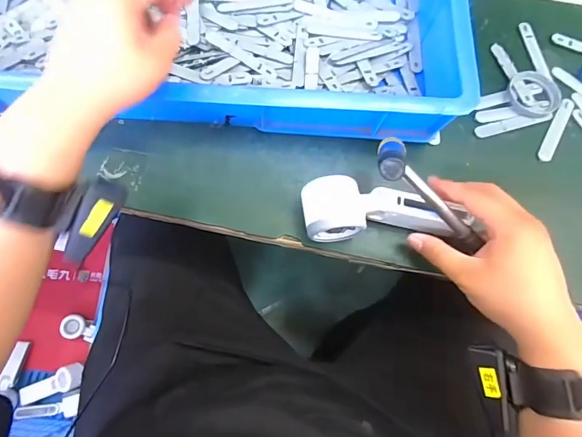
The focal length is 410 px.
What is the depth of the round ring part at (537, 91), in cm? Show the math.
Opposite edges: (507, 93), (561, 94)
Actual size ≈ 6.5 cm
Size in pixels = √((561 - 507)² + (94 - 93)²) = 54 px
Depth = focal length · actual size / size in pixels = 410 · 6.5 / 54 = 49.4 cm
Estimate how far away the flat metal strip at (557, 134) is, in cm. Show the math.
Opposite edges: (569, 98), (541, 161)
Actual size ≈ 8.1 cm
Size in pixels = √((569 - 541)² + (161 - 98)²) = 69 px
Depth = focal length · actual size / size in pixels = 410 · 8.1 / 69 = 48.1 cm
